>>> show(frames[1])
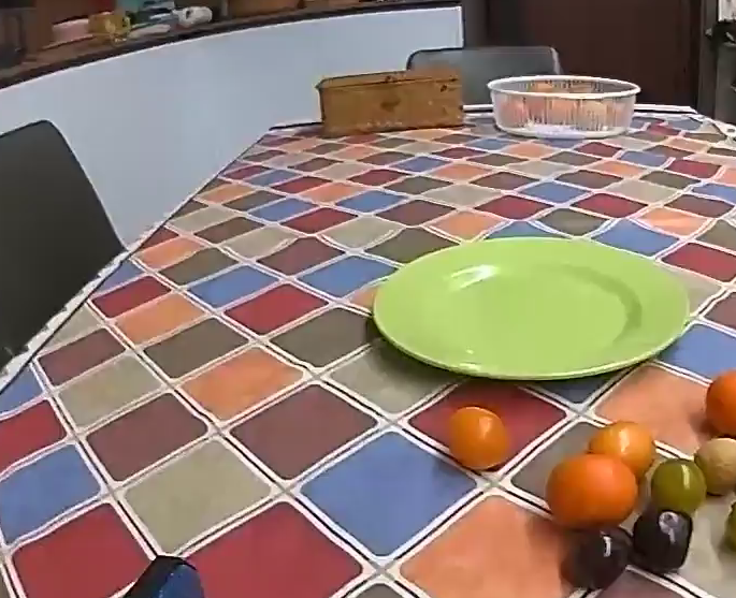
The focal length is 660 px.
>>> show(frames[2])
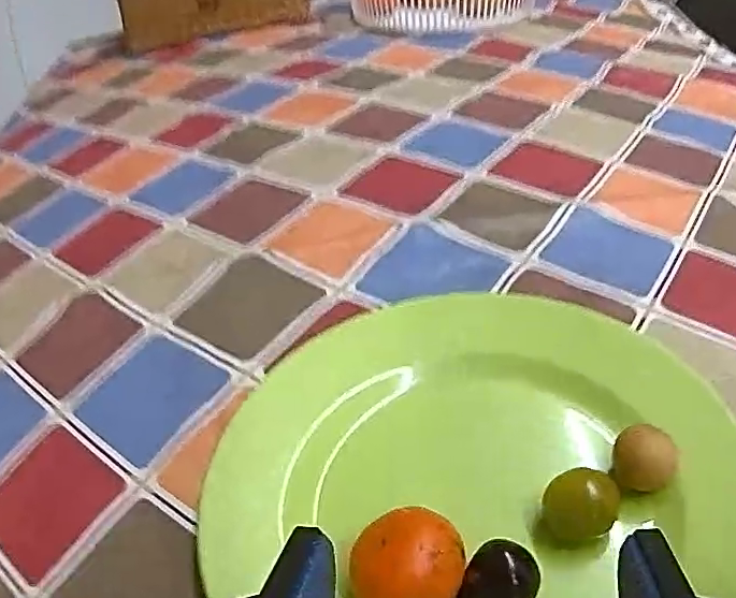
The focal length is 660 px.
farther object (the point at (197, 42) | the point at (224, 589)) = point at (197, 42)
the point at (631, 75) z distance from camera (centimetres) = 60.5
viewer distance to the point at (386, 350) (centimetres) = 30.3
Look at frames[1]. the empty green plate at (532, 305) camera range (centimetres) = 47.3
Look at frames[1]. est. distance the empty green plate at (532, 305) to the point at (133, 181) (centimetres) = 145.7
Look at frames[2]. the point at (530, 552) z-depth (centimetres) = 22.7
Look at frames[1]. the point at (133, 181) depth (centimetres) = 167.9
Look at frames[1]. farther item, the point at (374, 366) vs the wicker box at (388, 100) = wicker box at (388, 100)
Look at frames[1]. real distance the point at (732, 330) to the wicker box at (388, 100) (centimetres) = 84.0
